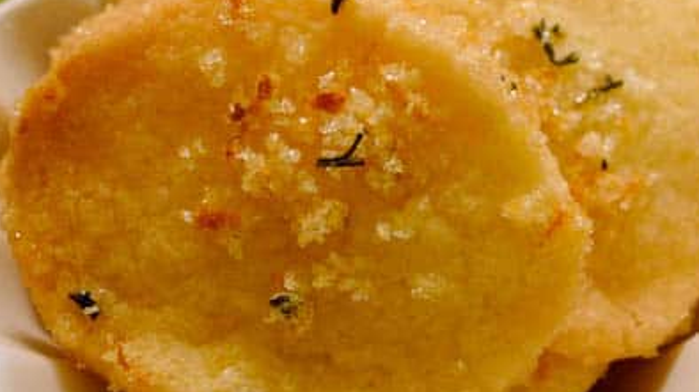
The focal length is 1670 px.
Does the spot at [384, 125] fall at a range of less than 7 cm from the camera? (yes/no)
no
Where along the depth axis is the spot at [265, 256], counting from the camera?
~18.1 cm
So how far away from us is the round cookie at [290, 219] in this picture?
~17.9 cm
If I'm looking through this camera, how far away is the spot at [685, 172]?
~20.3 cm
